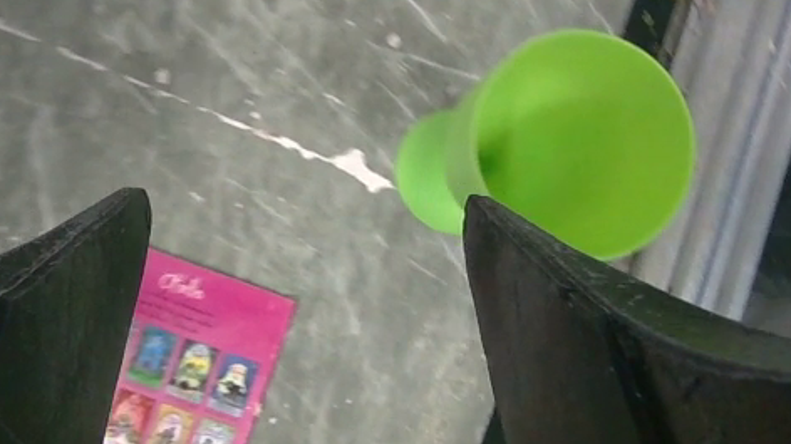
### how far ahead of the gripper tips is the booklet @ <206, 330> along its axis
6.7 cm

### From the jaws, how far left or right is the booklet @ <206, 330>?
left by 6.1 cm

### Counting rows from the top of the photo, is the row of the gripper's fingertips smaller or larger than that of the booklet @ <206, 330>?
smaller

